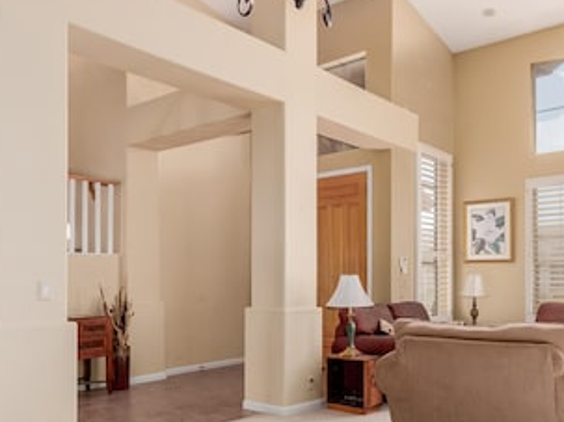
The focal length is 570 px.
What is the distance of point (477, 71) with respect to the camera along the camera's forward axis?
782 centimetres

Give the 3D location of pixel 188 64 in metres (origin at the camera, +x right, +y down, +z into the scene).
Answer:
(-0.66, -1.04, 4.38)

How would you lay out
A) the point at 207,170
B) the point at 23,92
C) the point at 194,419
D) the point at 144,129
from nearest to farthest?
the point at 23,92
the point at 194,419
the point at 144,129
the point at 207,170

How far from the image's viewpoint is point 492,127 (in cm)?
758

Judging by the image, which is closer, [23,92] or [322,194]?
[23,92]

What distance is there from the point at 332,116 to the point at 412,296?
8.05ft

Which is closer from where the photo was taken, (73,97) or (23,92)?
(23,92)

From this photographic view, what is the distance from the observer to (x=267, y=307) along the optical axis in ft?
16.9

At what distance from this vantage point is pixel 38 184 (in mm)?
3462

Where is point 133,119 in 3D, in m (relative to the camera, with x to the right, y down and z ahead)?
(-1.67, -1.00, 6.86)

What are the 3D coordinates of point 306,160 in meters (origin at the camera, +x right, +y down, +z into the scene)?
(0.24, -0.44, 5.38)

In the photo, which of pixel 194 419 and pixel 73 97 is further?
pixel 73 97

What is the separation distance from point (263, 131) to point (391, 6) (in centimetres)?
271

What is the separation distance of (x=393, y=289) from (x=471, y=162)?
2268 millimetres

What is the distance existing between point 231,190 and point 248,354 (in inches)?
151

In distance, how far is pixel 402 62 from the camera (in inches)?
278

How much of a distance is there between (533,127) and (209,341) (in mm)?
5190

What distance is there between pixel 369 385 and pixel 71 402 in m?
2.62

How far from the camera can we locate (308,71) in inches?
217

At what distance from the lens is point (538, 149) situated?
23.6 feet

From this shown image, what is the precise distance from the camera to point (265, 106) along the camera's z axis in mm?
5284

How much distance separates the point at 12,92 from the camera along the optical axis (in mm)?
3414

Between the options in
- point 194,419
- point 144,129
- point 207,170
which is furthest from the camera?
point 207,170
